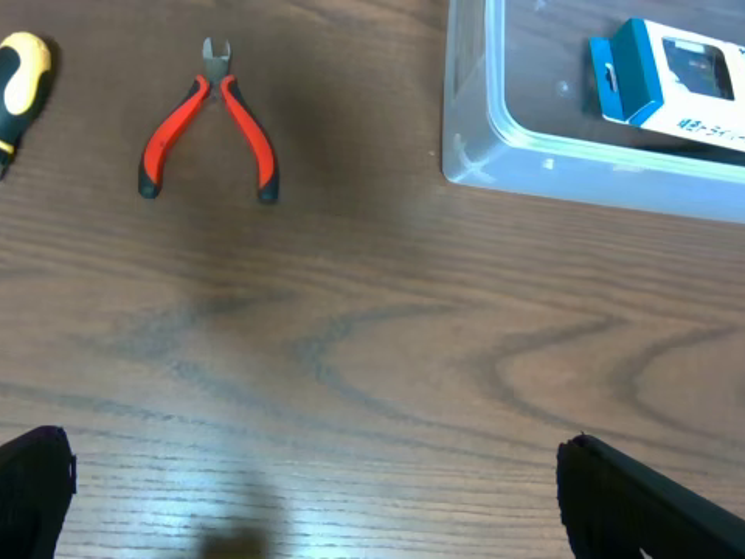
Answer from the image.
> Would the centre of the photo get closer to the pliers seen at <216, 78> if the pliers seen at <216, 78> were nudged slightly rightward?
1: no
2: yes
2
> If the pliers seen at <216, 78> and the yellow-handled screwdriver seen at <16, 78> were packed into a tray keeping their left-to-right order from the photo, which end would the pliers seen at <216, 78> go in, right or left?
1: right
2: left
1
